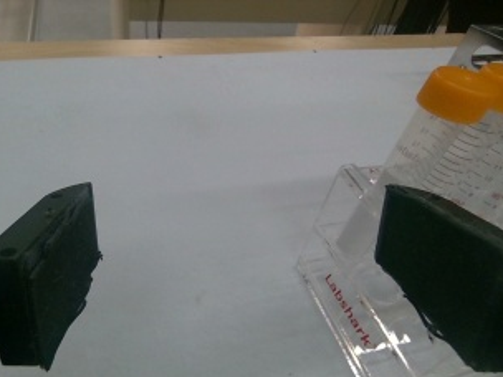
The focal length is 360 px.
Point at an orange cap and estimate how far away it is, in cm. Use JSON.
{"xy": [457, 95], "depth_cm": 11.3}
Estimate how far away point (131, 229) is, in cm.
21.2
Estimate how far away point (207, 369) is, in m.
0.159
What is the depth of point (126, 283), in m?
0.186
